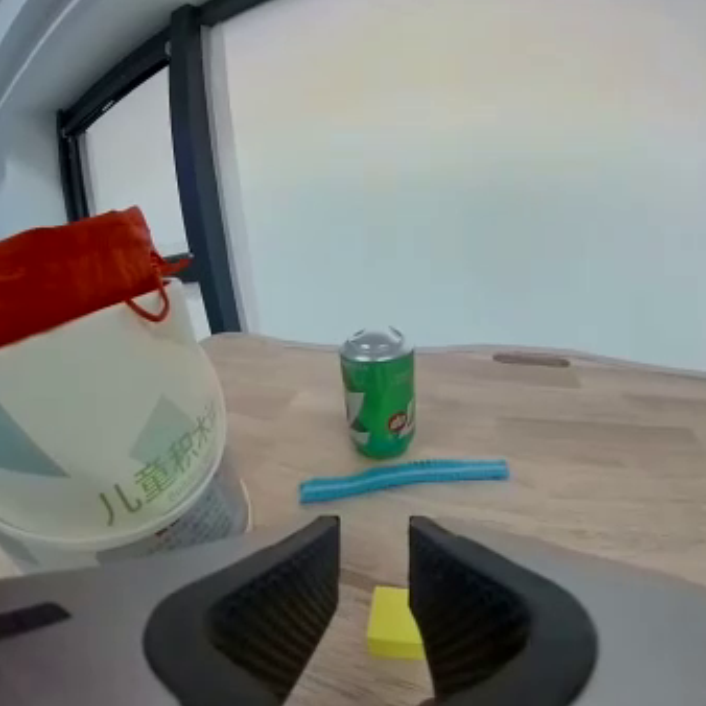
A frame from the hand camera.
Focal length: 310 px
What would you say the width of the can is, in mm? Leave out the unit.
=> 61
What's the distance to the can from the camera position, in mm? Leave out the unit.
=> 258
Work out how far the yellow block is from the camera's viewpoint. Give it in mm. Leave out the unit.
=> 135
